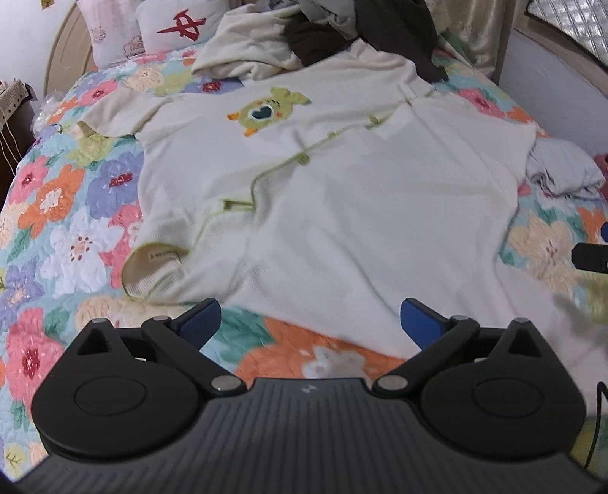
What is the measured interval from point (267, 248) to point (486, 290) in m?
0.253

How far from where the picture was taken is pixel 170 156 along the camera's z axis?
428 mm

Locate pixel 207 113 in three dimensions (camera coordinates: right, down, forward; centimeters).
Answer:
(-19.6, -23.8, 49.2)

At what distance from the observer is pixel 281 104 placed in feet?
1.596

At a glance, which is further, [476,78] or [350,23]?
[476,78]

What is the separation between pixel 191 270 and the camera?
0.971 ft

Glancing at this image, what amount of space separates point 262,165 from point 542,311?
423 millimetres

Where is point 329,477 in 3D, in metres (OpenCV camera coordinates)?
(0.004, 0.041, 0.035)

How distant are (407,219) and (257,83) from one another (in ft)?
1.425

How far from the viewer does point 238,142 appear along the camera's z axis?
439 mm

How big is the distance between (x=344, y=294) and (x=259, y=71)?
52.6cm

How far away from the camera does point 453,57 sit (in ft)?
2.373

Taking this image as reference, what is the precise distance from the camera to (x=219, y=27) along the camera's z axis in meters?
0.567

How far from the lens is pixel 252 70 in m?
0.547

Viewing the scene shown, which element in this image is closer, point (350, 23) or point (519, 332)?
point (519, 332)

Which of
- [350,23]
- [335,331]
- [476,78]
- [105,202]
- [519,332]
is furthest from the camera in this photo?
[476,78]

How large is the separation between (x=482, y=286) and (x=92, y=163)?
0.689m

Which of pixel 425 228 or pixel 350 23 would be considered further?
pixel 350 23

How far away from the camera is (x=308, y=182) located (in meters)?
0.366

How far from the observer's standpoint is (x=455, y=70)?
674 mm

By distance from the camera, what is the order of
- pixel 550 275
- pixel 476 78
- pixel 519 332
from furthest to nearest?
1. pixel 476 78
2. pixel 550 275
3. pixel 519 332

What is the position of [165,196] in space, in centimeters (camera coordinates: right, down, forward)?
(-20.1, -5.6, 36.3)

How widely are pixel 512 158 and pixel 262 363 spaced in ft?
1.737
